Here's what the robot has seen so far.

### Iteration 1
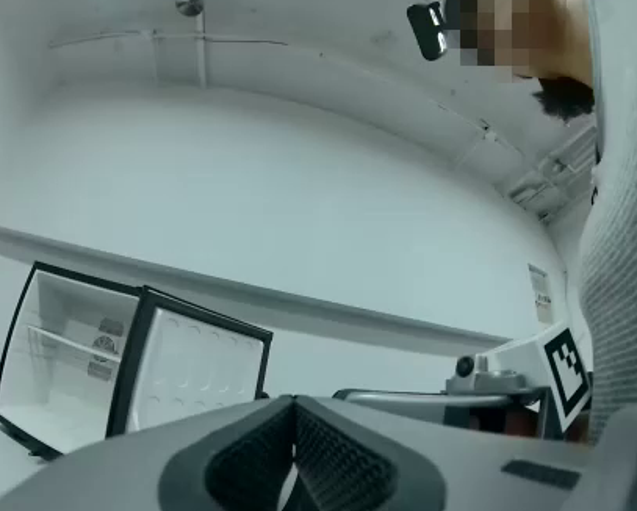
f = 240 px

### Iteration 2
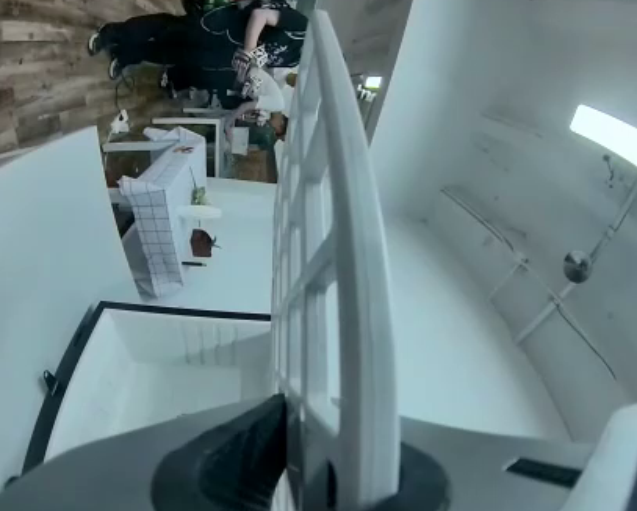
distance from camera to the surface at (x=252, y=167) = 2.94 meters.
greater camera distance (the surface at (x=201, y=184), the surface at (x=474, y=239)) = The surface at (x=474, y=239).
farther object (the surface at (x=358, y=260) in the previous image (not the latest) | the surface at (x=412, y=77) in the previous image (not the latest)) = The surface at (x=412, y=77) in the previous image (not the latest).
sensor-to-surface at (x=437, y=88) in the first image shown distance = 1.71 meters.
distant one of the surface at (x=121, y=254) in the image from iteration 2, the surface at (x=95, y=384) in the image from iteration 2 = The surface at (x=121, y=254) in the image from iteration 2.
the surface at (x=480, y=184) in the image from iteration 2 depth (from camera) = 2.18 meters.
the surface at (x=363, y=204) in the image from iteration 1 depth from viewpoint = 1.55 meters.
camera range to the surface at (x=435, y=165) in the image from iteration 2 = 2.30 meters.
